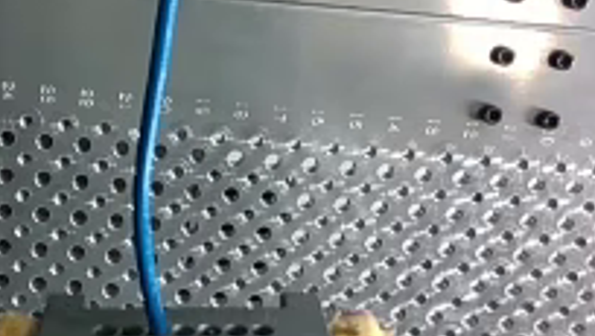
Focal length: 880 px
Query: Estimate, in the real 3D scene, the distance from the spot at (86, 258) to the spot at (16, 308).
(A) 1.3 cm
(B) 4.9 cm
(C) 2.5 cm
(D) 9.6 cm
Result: B
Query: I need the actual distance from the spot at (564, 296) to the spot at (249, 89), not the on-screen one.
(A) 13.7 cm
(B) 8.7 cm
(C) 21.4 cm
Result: C
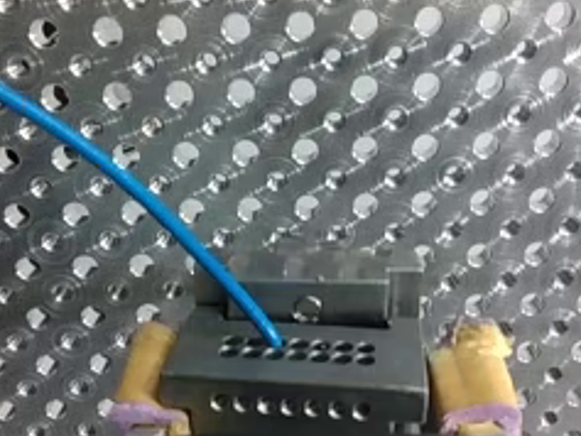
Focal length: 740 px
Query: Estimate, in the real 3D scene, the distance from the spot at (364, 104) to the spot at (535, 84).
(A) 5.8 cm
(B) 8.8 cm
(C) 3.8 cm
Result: A
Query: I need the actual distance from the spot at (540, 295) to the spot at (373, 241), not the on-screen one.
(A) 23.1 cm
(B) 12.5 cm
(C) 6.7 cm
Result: C
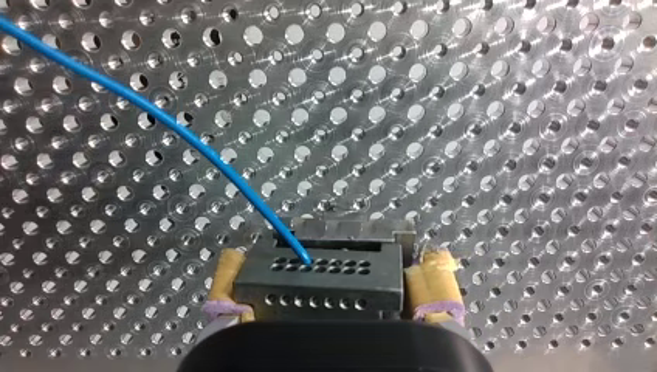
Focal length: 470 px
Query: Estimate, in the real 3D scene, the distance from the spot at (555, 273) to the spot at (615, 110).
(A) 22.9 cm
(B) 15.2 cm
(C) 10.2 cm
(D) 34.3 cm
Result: C
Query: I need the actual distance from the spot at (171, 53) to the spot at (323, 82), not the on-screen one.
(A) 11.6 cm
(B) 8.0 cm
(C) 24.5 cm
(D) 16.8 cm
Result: B
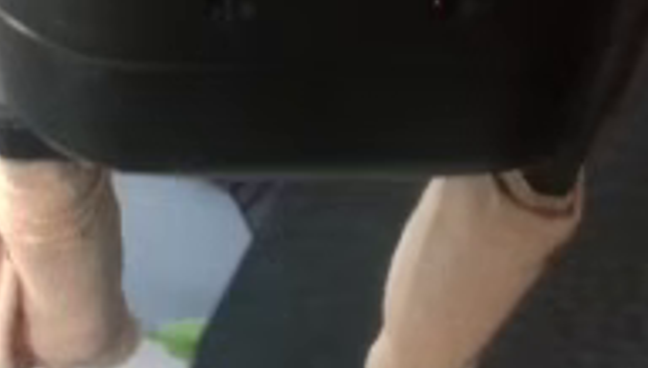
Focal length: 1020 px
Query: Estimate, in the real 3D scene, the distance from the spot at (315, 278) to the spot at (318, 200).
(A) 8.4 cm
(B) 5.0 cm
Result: A
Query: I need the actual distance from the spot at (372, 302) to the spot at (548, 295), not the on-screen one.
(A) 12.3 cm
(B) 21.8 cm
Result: B
